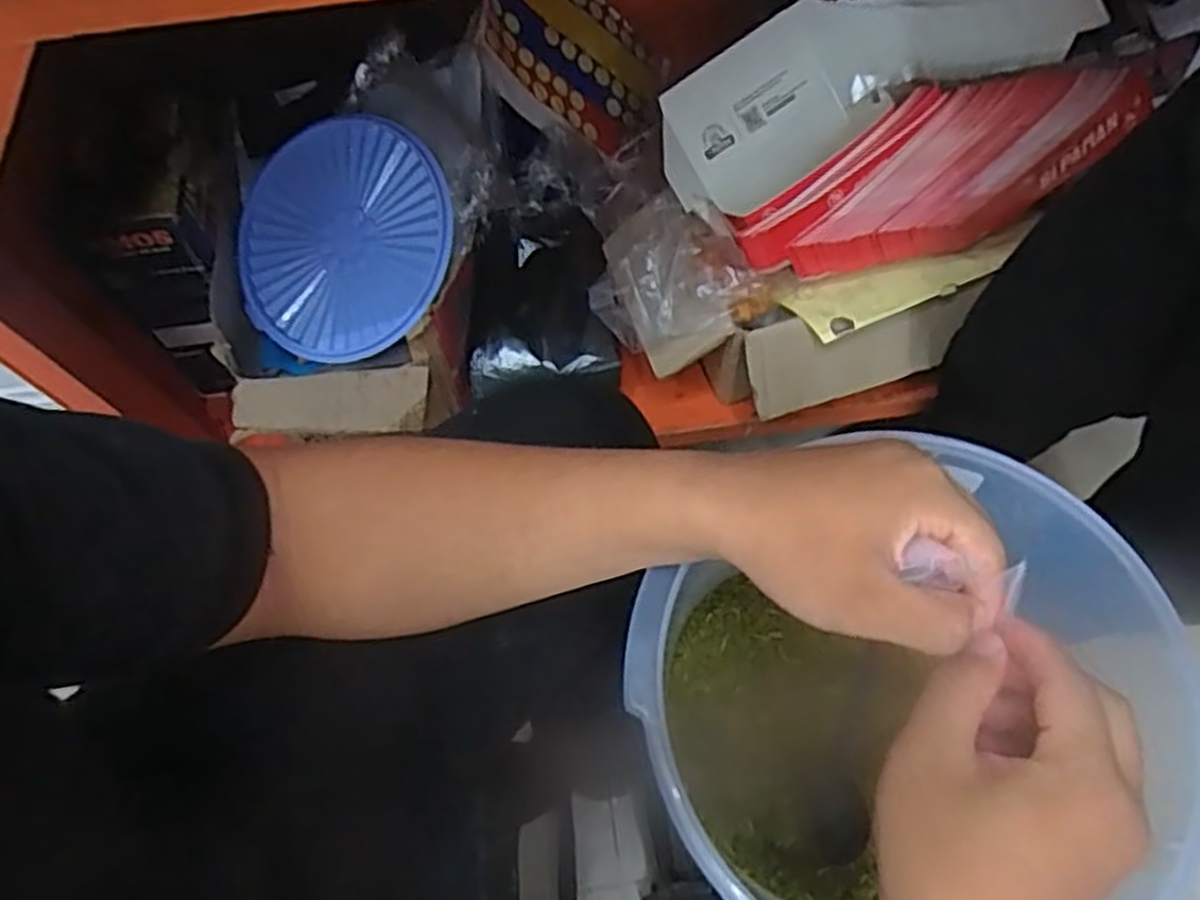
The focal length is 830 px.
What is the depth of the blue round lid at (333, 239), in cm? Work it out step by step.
Opposite edges: (347, 115), (345, 364)
Real size ≈ 25.6 cm
Size in the image = sqrt((347 - 345)^2 + (364 - 115)^2) = 249 px
Distance from the camera = focal length * real size / size in the image = 830 * 25.6 / 249 = 85.3 cm
